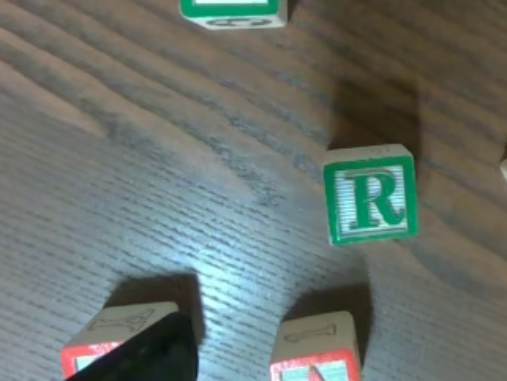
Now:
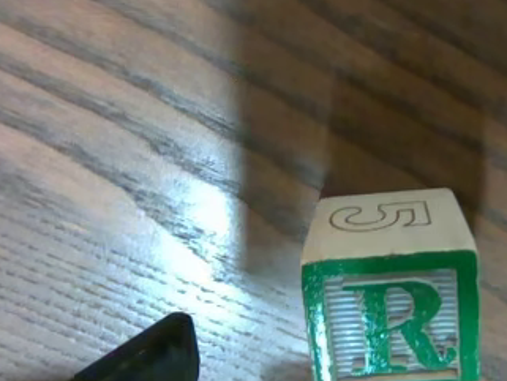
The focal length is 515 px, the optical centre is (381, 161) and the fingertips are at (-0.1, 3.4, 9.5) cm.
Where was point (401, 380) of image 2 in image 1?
[375, 233]
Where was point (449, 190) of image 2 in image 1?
[401, 144]
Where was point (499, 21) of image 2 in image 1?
[424, 49]
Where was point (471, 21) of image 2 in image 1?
[408, 49]
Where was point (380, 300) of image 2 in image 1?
[364, 186]
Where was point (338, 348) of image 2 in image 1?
[342, 215]
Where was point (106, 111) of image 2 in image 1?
[204, 100]
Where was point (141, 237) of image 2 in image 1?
[218, 177]
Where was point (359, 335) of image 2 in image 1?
[353, 207]
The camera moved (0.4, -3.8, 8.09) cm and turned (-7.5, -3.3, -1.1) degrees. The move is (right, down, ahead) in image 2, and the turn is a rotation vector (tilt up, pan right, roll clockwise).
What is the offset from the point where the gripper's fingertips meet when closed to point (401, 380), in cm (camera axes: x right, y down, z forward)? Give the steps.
Same point in image 1: (375, 233)
Lens distortion: small
Without the rotation = (375, 233) rotated by (7.5, 3.3, 1.1) degrees = (404, 165)
Disparity in y = 165 - 380 = -215 px
Pixels from centre = 165 - 161 = 4 px
Depth = (focal length * move down - pixels from centre * move ahead) / disparity = (515 * (-3.8) - 4 * 8.09) / (-215) = (-1957 - 32.36) / (-215) = -1989.36 / (-215) = 9.3 cm
Right of the camera = (x - centre x) * depth / focal length = (401 - 381) * 9.3 / 515 = 0.4 cm
Down from the camera = (y - centre y) * depth / focal length = (380 - 161) * 9.3 / 515 = 4.0 cm
From the fingertips = (right, down, depth) - fingertips = (0.4, 4.0, 9.3) - (-0.1, 3.4, 9.5) = (0.5, 0.6, -0.2) cm
Between the fingers? yes
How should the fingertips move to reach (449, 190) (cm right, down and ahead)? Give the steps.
Same point in image 1: (401, 144)
Lens distortion: small
Without the rotation = (401, 144) rotated by (7.5, 3.3, 1.1) degrees = (432, 76)
Disparity in y = 76 - 190 = -114 px
Pixels from centre = 76 - 161 = -85 px
Depth = (focal length * move down - pixels from centre * move ahead) / disparity = (515 * (-3.8) - (-85) * 8.09) / (-114) = (-1957 - (-687.65)) / (-114) = -1269.35 / (-114) = 11.1 cm
Right of the camera = (x - centre x) * depth / focal length = (449 - 381) * 11.1 / 515 = 1.5 cm
Down from the camera = (y - centre y) * depth / focal length = (190 - 161) * 11.1 / 515 = 0.6 cm
From the fingertips = (right, down, depth) - fingertips = (1.5, 0.6, 11.1) - (-0.1, 3.4, 9.5) = (1.6, -2.8, 1.6) cm
Between the fingers? no
